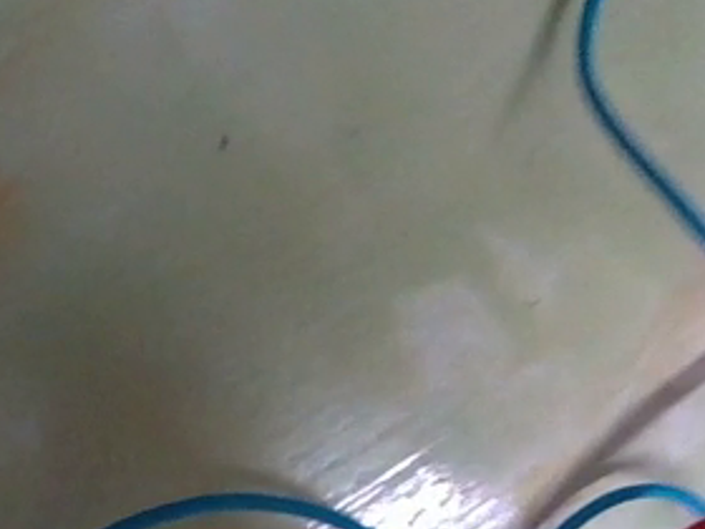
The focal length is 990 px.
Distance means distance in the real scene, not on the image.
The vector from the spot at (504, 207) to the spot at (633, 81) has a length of 2.4 cm.
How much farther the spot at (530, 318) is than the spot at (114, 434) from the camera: 2.5 cm.
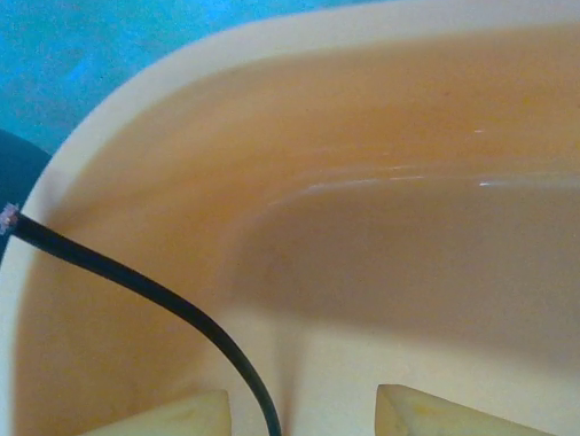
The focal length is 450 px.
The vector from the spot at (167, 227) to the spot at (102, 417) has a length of 4.2 cm.
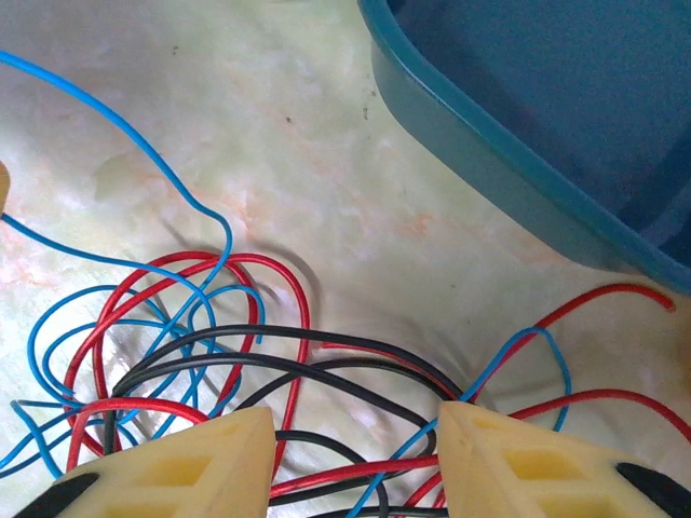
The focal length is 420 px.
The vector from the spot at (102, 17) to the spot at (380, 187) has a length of 12.9 cm.
